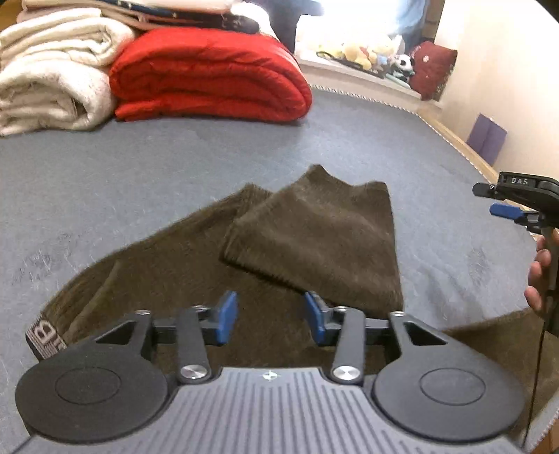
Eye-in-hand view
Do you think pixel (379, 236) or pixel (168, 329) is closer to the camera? Pixel (168, 329)
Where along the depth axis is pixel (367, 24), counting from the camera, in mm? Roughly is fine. 1276 millimeters
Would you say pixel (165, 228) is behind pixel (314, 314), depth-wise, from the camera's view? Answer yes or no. Yes
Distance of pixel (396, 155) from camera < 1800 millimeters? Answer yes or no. Yes
